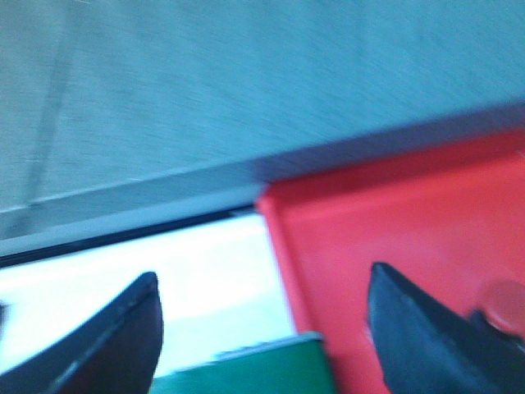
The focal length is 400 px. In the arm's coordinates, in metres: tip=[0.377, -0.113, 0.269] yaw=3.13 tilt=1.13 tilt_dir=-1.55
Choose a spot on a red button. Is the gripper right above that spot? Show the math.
Red button: pixel (502, 305)
Going straight down, the gripper lands: below the image
Gap right in the image ≈ 0.148 m
Gap up in the image ≈ 0.079 m
Image right, in the arm's axes = (cos(yaw), sin(yaw)) = (cos(3.13), sin(3.13)) = (-1.000, 0.012)
Image up, in the arm's axes = (-sin(yaw), cos(yaw)) = (-0.012, -1.000)
Move = gap right · image right + gap up · image up = 0.148 · (-1.000, 0.012) + 0.079 · (-0.012, -1.000) = (-0.149, -0.077) m
New position = tip + move = (0.377, -0.113) + (-0.149, -0.077) = (0.228, -0.190) m
Length of the move = √((-0.149)² + (-0.077)²) = 0.168 m
Lined up (within 0.02 m)? 0.168 ≥ 0.02, so no
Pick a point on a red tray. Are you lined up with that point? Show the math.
Red tray: pixel (438, 213)
Going straight down, the gripper lands: below the image
Gap right in the image ≈ 0.161 m
Gap up in the image ≈ 0.216 m
Image right, in the arm's axes = (cos(yaw), sin(yaw)) = (cos(3.13), sin(3.13)) = (-1.000, 0.012)
Image up, in the arm's axes = (-sin(yaw), cos(yaw)) = (-0.012, -1.000)
Move = gap right · image right + gap up · image up = 0.161 · (-1.000, 0.012) + 0.216 · (-0.012, -1.000) = (-0.164, -0.214) m
New position = tip + move = (0.377, -0.113) + (-0.164, -0.214) = (0.213, -0.327) m
Length of the move = √((-0.164)² + (-0.214)²) = 0.270 m
Lined up (within 0.02 m)? 0.270 ≥ 0.02, so no
